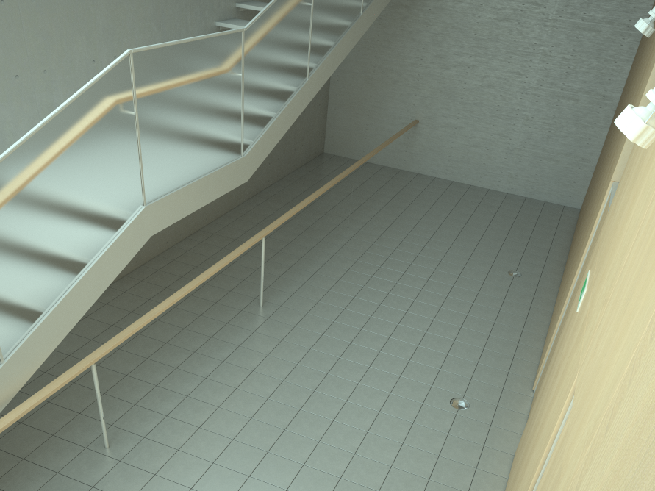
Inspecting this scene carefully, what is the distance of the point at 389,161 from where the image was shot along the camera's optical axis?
1217 cm

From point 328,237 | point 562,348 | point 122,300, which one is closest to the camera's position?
point 562,348

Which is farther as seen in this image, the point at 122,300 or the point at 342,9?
the point at 342,9

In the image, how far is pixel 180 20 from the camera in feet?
25.2

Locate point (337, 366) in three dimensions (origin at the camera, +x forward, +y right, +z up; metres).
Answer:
(6.11, 0.10, -1.16)

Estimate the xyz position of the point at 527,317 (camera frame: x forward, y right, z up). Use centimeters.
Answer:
(744, 236, -83)

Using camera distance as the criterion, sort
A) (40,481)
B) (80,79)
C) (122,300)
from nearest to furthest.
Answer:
(40,481) → (80,79) → (122,300)

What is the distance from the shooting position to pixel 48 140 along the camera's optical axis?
156 inches

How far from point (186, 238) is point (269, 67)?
289 cm

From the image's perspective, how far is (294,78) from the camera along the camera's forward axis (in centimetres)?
698

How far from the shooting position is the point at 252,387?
5.66m

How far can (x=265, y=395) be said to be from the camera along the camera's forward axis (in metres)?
5.56

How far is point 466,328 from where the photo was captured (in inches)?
277

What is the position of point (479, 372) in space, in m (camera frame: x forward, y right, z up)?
(6.25, 1.55, -1.25)

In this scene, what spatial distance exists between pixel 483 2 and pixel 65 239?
8.52m

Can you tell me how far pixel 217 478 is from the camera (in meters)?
4.53

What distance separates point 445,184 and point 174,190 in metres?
7.17

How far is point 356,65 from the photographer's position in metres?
11.9

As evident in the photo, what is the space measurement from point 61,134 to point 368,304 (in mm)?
4104

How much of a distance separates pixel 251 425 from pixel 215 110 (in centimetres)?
262

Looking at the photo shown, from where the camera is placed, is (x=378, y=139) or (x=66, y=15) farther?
(x=378, y=139)

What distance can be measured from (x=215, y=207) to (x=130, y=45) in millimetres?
2605

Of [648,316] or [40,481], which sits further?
[40,481]
